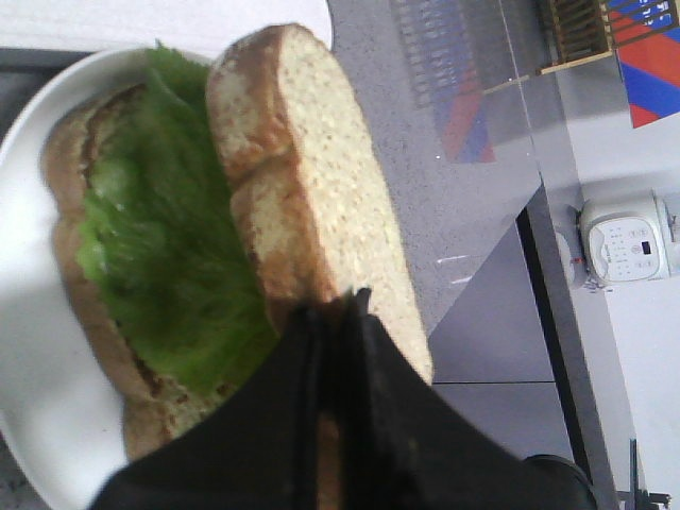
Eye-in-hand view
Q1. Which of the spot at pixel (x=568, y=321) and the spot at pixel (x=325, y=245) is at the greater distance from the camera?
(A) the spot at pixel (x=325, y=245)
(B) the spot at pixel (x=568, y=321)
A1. B

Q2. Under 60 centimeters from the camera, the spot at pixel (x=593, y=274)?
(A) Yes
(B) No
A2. B

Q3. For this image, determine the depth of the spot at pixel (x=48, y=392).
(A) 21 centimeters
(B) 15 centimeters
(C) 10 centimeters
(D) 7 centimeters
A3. B

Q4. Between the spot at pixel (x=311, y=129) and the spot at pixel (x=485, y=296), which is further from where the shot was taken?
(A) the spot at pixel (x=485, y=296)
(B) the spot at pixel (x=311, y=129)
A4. A

